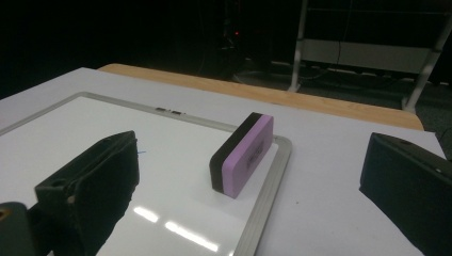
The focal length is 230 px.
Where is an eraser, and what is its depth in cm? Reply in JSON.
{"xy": [236, 159], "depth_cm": 23.4}
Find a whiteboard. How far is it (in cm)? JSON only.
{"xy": [182, 220], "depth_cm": 23.7}
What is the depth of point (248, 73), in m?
2.151
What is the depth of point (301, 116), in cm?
39.7
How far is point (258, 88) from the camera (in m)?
0.538
